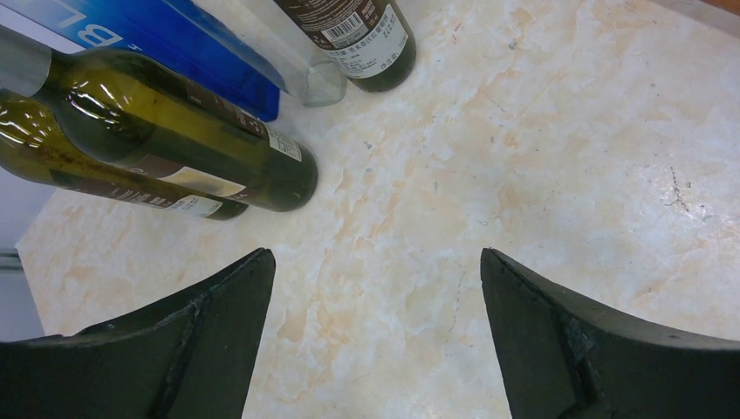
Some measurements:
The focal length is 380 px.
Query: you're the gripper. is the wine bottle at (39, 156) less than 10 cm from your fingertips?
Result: no
